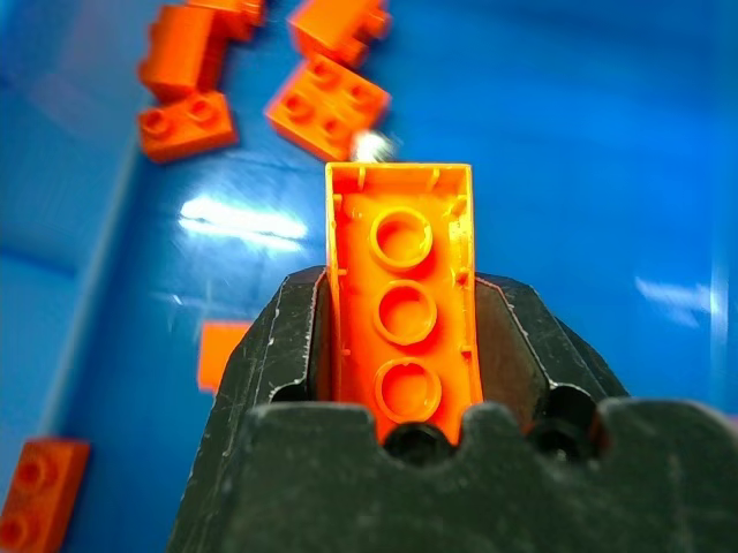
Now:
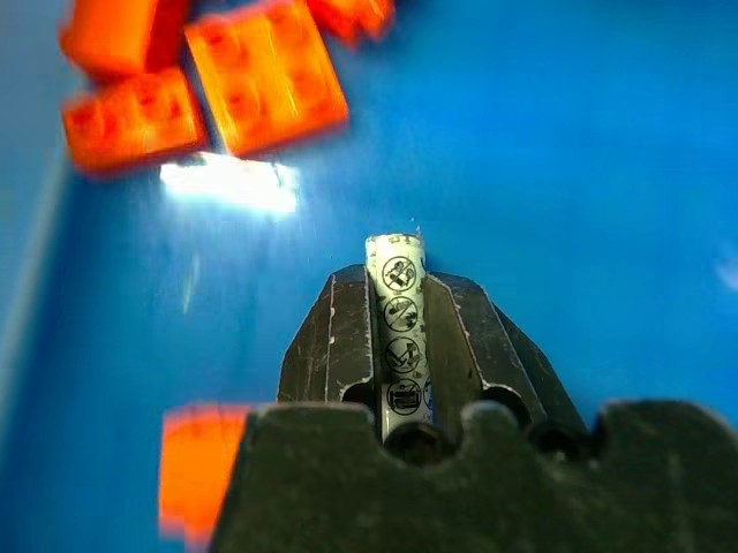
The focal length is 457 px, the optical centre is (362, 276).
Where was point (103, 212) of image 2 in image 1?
[160, 186]
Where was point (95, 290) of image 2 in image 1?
[152, 238]
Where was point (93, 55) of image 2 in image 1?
[160, 83]
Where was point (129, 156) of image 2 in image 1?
[182, 144]
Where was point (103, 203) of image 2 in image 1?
[160, 179]
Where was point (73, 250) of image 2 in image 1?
[138, 210]
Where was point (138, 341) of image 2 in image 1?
[181, 272]
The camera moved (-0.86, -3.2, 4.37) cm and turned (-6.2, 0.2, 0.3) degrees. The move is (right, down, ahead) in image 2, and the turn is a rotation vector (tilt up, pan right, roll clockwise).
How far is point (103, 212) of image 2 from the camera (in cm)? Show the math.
In image 1: (160, 186)
Lens distortion: small
With the camera's turn undone = (160, 186) rotated by (6.2, -0.2, -0.3) degrees = (152, 134)
Disparity in y = 134 − 212 = -78 px
Pixels from centre = 134 − 276 = -142 px
Depth = (focal length × move down − pixels from centre × move ahead) ÷ disparity = (457 × (-3.2) − (-142) × 4.37) ÷ (-78) = (-1462.4 − (-620.54)) ÷ (-78) = -841.86 ÷ (-78) = 10.8 cm
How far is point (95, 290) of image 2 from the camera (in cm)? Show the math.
In image 1: (152, 238)
Lens distortion: small
With the camera's turn undone = (152, 238) rotated by (6.2, -0.2, -0.3) degrees = (147, 189)
Disparity in y = 189 − 290 = -101 px
Pixels from centre = 189 − 276 = -87 px
Depth = (focal length × move down − pixels from centre × move ahead) ÷ disparity = (457 × (-3.2) − (-87) × 4.37) ÷ (-101) = (-1462.4 − (-380.19)) ÷ (-101) = -1082.21 ÷ (-101) = 10.7 cm
